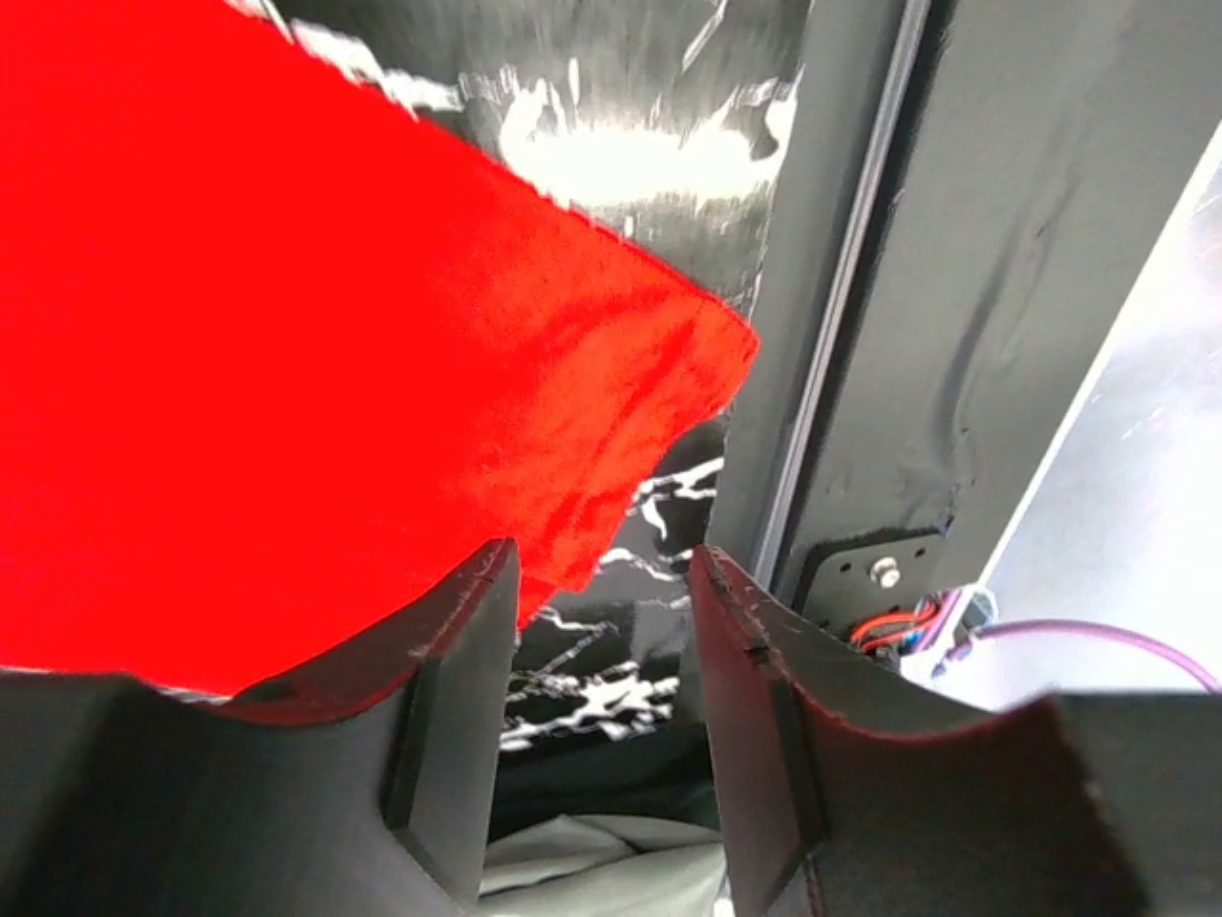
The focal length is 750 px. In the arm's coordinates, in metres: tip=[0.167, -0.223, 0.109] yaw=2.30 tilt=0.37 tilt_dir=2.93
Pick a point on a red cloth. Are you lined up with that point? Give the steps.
Red cloth: at (316, 358)
Going straight down, the gripper lands at: (511, 343)
Gap right in the picture: about -0.055 m
Gap up in the picture: about 0.003 m
Picture right, in the arm's axes = (cos(yaw), sin(yaw)) = (cos(2.30), sin(2.30)) = (-0.666, 0.746)
Picture up, in the arm's axes = (-sin(yaw), cos(yaw)) = (-0.746, -0.666)
Move = gap right * picture right + gap up * picture up = -0.055 * (-0.666, 0.746) + 0.003 * (-0.746, -0.666) = (0.034, -0.043) m
New position = tip + move = (0.167, -0.223) + (0.034, -0.043) = (0.201, -0.266) m
Distance to move = sqrt(0.034^2 + (-0.043)^2) = 0.055 m
Lined up (within 0.02 m)? 0.055 >= 0.02, so no
